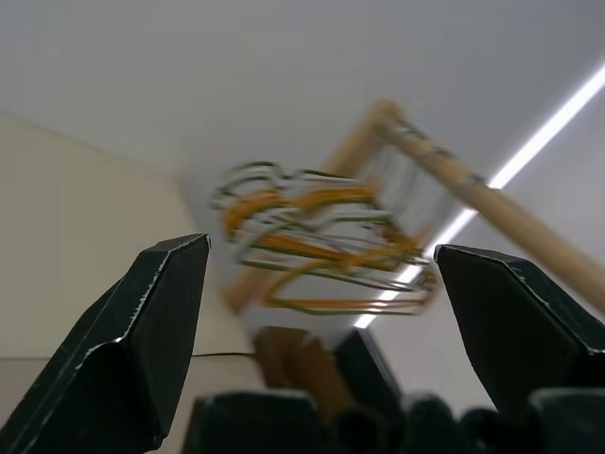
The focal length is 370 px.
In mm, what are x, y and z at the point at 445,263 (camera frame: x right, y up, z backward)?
(40, -10, -100)

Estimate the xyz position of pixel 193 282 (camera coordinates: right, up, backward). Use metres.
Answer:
(-0.025, -0.013, -0.089)

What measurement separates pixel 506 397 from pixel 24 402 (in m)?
0.08

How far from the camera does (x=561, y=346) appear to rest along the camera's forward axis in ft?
0.20

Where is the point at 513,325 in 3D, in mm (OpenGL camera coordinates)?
(42, -19, -71)

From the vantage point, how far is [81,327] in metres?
0.06

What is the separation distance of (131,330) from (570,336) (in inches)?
2.80

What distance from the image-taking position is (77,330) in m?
0.06

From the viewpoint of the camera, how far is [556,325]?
0.204ft

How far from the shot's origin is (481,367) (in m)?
0.08

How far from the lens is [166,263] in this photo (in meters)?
0.07

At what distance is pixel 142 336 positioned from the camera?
61 mm

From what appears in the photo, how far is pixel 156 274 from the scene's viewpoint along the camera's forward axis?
0.231 ft

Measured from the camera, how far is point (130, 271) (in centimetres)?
7.2
